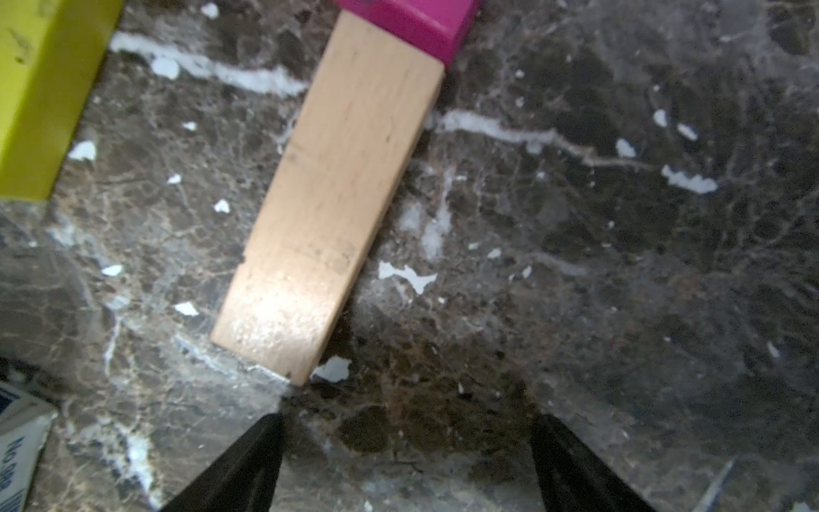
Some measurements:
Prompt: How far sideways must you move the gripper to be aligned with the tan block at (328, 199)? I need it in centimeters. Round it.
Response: 2 cm to the left

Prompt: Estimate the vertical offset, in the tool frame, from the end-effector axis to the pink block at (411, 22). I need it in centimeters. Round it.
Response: 11 cm up

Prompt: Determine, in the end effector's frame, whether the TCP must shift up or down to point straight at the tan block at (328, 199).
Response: up

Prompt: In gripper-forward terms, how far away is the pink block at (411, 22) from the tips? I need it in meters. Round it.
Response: about 0.03 m

